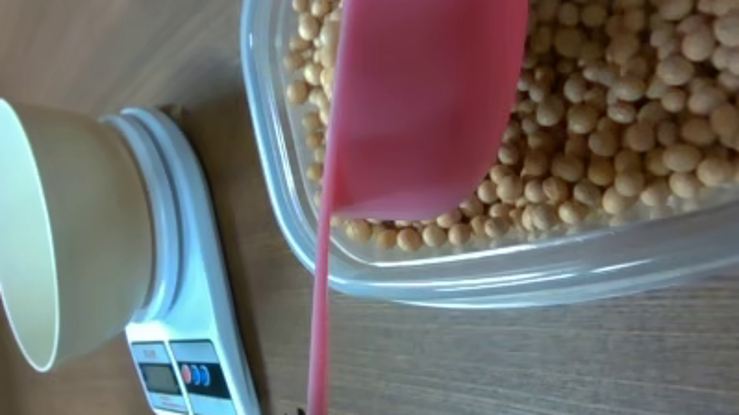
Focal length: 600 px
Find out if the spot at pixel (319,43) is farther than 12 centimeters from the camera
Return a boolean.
true
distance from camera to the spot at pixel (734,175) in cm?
Close to 12.8 centimeters.
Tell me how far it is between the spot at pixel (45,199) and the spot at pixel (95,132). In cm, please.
I'd say 6.4 centimeters.
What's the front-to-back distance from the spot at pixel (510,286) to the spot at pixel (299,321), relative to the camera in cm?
It's 18.4 centimeters farther away.
